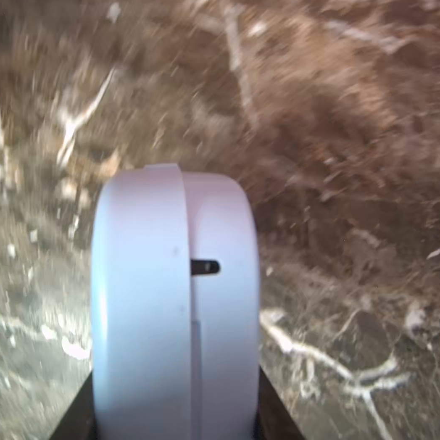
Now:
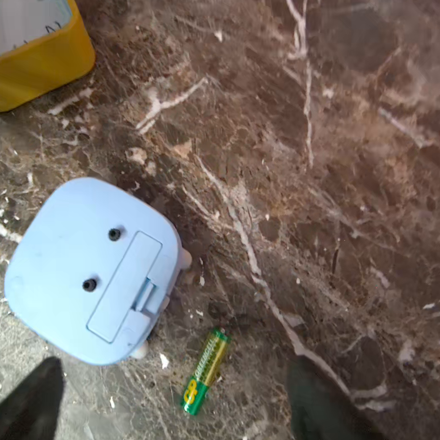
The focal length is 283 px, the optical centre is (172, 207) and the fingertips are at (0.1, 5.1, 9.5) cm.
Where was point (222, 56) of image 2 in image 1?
[124, 33]
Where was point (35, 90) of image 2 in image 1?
out of view
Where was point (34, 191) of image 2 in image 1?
out of view
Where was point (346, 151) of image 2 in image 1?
[295, 96]
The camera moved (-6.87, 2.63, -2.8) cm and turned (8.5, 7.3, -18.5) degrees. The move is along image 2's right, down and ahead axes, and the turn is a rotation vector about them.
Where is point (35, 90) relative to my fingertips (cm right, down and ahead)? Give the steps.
Same point in image 1: out of view, so can't triangulate
Estimated depth ≈ 22.1 cm
Right of the camera ≈ -10.8 cm
Down from the camera ≈ -8.6 cm
From the fingertips = (right, down, depth) − fingertips = (-10.8, -8.6, 22.1) − (0.1, 5.1, 9.5) = (-10.9, -13.7, 12.6) cm
Is that point where the fingertips would close? no
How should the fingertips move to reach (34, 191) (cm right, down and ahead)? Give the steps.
Same point in image 1: out of view, so can't triangulate
Estimated depth ≈ 21.4 cm
Right of the camera = (x − centre x) × depth ÷ focal length = (34 − 172) × 21.4 ÷ 283 = -10.4 cm
Down from the camera = (y − centre y) × depth ÷ focal length = (191 − 207) × 21.4 ÷ 283 = -1.2 cm
From the fingertips = (right, down, depth) − fingertips = (-10.4, -1.2, 21.4) − (0.1, 5.1, 9.5) = (-10.5, -6.3, 11.9) cm
Is that point where the fingertips would close? no
